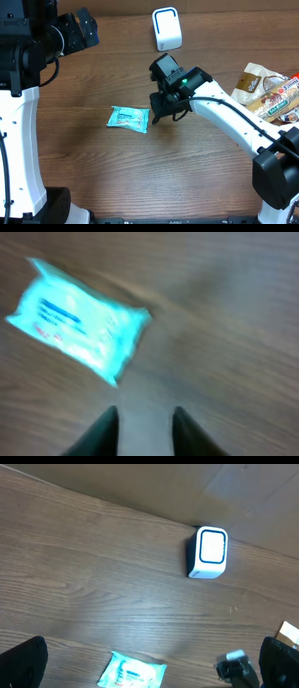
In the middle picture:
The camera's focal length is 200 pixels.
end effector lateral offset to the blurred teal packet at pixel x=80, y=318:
Left by 0.061 m
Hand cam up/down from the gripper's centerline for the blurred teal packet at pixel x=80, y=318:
Up
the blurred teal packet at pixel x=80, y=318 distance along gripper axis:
0.108 m
